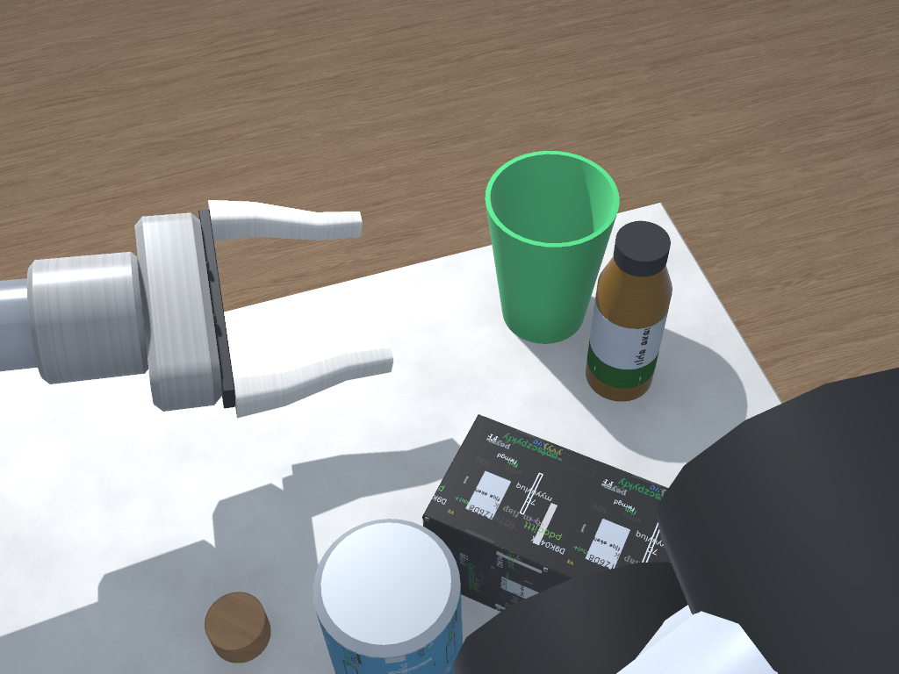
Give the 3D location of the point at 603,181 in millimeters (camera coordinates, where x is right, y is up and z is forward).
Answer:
(93, 94, 642)

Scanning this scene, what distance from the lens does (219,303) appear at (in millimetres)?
556

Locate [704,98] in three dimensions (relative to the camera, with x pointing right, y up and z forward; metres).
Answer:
(0.492, 0.460, 2.047)

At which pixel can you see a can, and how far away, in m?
(390, 600), 0.466 m

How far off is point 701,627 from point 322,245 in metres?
1.580

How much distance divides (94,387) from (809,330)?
51.25 inches

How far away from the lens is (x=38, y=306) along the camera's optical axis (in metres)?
0.514

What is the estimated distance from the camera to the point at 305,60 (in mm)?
2143

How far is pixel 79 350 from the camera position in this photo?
1.715ft

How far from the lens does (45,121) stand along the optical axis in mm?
2051

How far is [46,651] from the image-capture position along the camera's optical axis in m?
0.582

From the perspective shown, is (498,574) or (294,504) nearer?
(498,574)

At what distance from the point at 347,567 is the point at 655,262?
23.6 cm

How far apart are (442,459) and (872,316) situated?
50.33 inches

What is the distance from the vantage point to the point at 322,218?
599mm

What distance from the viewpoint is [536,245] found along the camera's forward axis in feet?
1.993

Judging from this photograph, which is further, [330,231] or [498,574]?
[330,231]

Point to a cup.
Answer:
(549, 214)

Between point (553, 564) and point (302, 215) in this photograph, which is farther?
point (302, 215)
